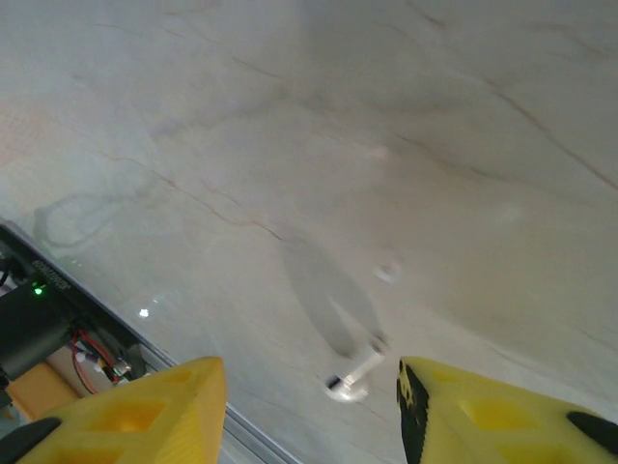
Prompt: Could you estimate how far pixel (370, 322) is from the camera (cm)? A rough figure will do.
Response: 12 cm

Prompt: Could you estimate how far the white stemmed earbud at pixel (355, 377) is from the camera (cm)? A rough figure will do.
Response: 13 cm

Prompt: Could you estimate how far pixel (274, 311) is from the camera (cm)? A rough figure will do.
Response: 15 cm

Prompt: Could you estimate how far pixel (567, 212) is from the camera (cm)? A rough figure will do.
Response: 7 cm

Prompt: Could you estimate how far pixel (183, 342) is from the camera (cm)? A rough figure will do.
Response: 23 cm

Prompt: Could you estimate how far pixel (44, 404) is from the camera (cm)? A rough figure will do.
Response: 59 cm

